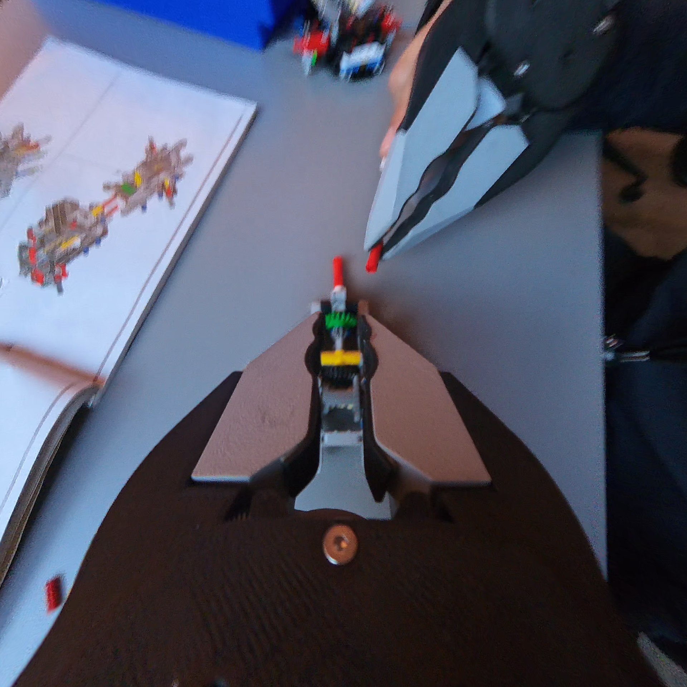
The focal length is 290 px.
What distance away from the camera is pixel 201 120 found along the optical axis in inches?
9.67

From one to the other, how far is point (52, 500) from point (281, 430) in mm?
199

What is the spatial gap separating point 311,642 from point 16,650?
0.240 m

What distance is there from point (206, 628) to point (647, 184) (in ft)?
5.718

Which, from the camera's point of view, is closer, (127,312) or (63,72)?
(127,312)

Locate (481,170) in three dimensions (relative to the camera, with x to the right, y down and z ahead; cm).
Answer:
(8.0, -9.9, 16.6)

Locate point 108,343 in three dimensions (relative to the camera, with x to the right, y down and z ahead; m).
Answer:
(-0.158, 0.000, 0.194)

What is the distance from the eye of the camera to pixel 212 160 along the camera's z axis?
0.236m

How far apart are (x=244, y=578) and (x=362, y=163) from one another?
278mm

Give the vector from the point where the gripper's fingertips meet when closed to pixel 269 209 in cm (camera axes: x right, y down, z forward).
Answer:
(-5.9, -9.2, 7.8)

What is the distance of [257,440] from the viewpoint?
7.2 cm

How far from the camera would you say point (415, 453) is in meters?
0.069

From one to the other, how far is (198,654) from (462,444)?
61mm

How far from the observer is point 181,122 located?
0.244m

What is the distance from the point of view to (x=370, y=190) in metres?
0.239

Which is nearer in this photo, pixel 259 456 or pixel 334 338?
pixel 259 456

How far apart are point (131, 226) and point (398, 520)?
10.38 inches

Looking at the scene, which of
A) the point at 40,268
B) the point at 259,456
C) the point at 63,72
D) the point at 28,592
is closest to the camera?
the point at 259,456

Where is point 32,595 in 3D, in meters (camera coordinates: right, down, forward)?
(-0.174, 0.141, 0.161)

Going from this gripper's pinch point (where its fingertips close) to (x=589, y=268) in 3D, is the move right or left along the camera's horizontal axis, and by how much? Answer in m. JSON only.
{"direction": "right", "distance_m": 0.196}

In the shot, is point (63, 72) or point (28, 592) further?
point (63, 72)

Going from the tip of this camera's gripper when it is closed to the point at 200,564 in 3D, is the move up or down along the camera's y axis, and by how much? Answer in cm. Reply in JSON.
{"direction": "down", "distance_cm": 5.1}

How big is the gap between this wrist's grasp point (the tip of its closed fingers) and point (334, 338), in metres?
0.033

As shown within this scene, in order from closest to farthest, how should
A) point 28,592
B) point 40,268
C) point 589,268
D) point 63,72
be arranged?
point 28,592 → point 40,268 → point 589,268 → point 63,72

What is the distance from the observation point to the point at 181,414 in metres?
0.189

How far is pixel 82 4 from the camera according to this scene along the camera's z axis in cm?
27.8

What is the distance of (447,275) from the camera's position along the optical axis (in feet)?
0.731
